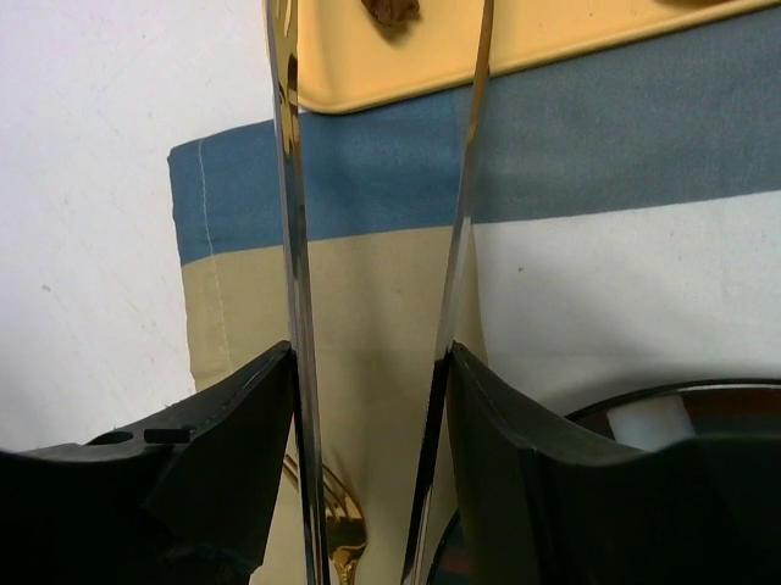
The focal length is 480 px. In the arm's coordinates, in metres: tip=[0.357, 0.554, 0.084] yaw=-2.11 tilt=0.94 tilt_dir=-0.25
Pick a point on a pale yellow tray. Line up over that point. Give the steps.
Pale yellow tray: at (356, 66)
Going straight down, the gripper lands at: (423, 339)
Gap right in the image ~ -0.029 m
Gap up in the image ~ 0.117 m
Image right, in the arm's axes = (cos(yaw), sin(yaw)) = (cos(-2.11), sin(-2.11)) = (-0.513, -0.858)
Image up, in the arm's axes = (-sin(yaw), cos(yaw)) = (0.858, -0.513)
Move = gap right * image right + gap up * image up = -0.029 * (-0.513, -0.858) + 0.117 * (0.858, -0.513) = (0.115, -0.035) m
Goal = tip + move = (0.357, 0.554) + (0.115, -0.035) = (0.472, 0.519) m
Length of the move = sqrt(0.115**2 + (-0.035)**2) = 0.120 m
Already lined up (within 0.02 m)? 0.120 >= 0.02, so no
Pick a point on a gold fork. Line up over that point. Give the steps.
Gold fork: at (345, 524)
Going straight down, the gripper lands at: (423, 339)
Gap right in the image ~ -0.039 m
Gap up in the image ~ -0.087 m
Image right, in the arm's axes = (cos(yaw), sin(yaw)) = (cos(-2.11), sin(-2.11)) = (-0.513, -0.858)
Image up, in the arm's axes = (-sin(yaw), cos(yaw)) = (0.858, -0.513)
Move = gap right * image right + gap up * image up = -0.039 * (-0.513, -0.858) + (-0.087) * (0.858, -0.513) = (-0.055, 0.078) m
Goal = tip + move = (0.357, 0.554) + (-0.055, 0.078) = (0.302, 0.632) m
Length of the move = sqrt((-0.055)**2 + 0.078**2) = 0.095 m
Already lined up (within 0.02 m)? 0.095 >= 0.02, so no
